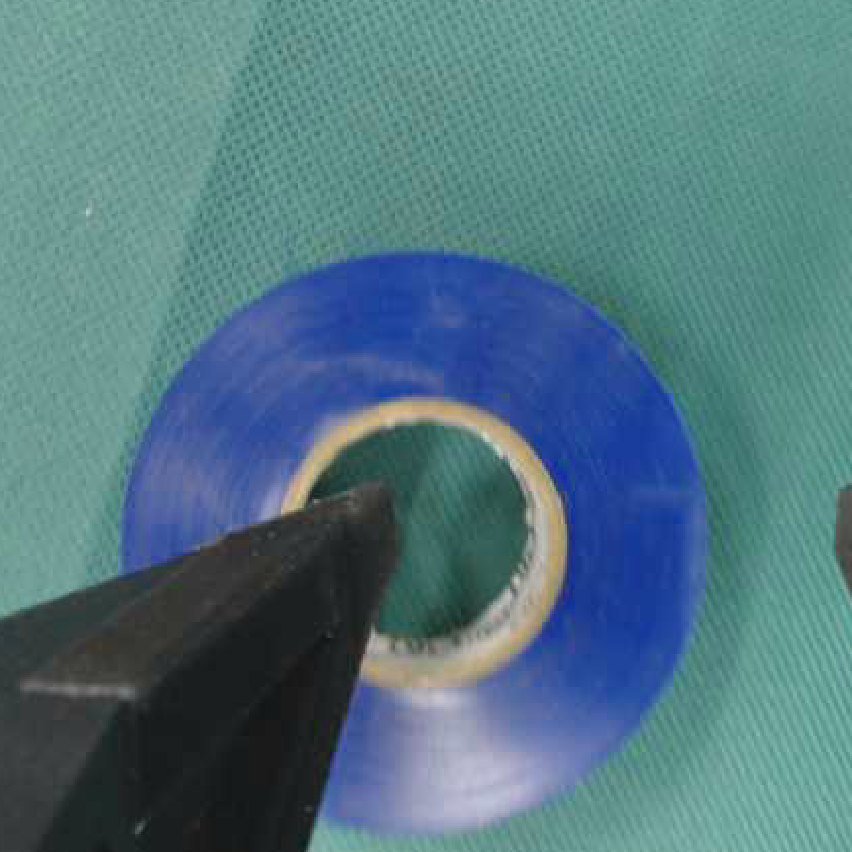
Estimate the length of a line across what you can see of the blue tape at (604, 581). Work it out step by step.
Actual size ≈ 7.7 cm
Edge pixels: (250, 304), (616, 747)
Size in pixels = √((616 - 250)² + (747 - 304)²) = 575 px
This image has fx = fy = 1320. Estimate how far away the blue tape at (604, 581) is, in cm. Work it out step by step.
Distance from the camera = focal length · actual size / size in pixels = 1320 · 7.7 / 575 = 17.7 cm
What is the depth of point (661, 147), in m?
0.20
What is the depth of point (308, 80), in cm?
18.7
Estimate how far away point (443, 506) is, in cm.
19.3
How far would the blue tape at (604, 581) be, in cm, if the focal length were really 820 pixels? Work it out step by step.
Distance from the camera = focal length · actual size / size in pixels = 820 · 7.7 / 575 = 11.0 cm
